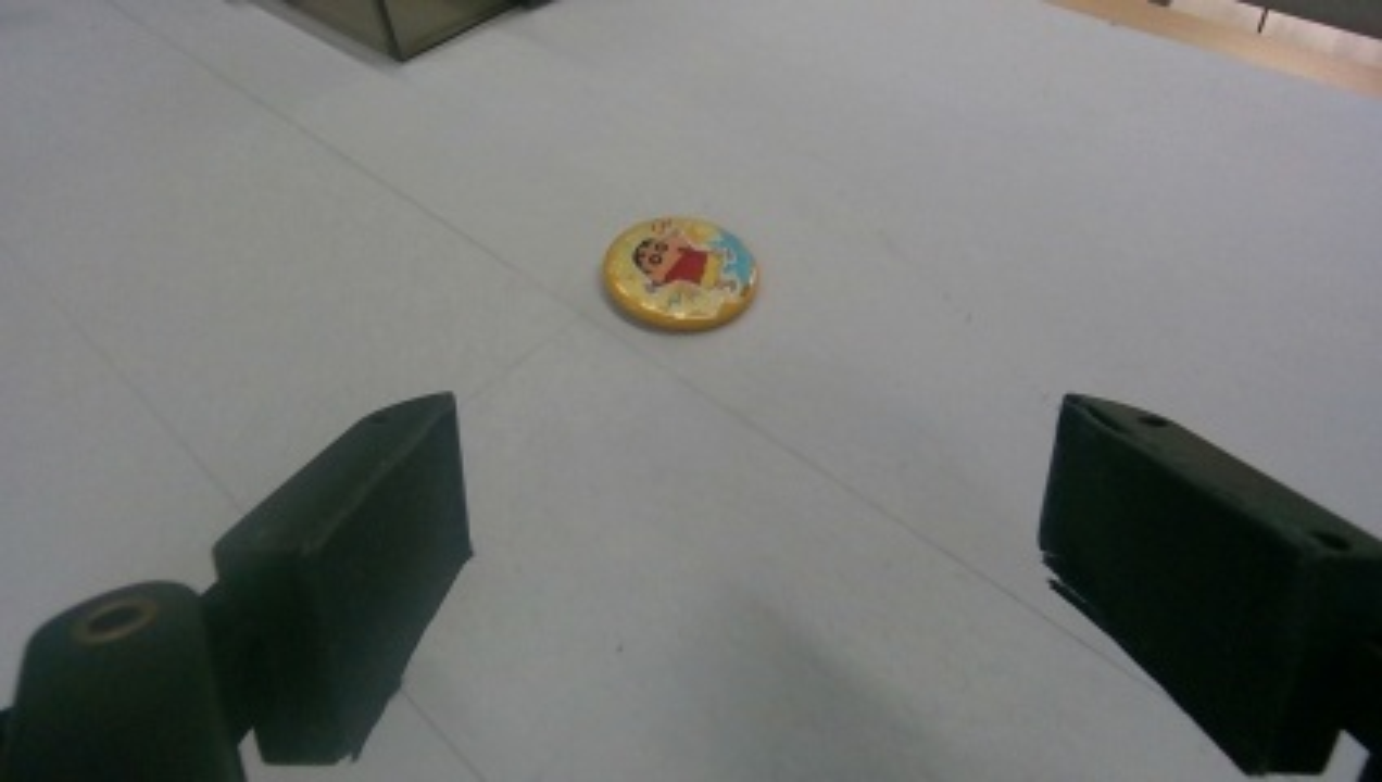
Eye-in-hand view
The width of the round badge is 1.7 in.
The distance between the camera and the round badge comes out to 7.9 in.
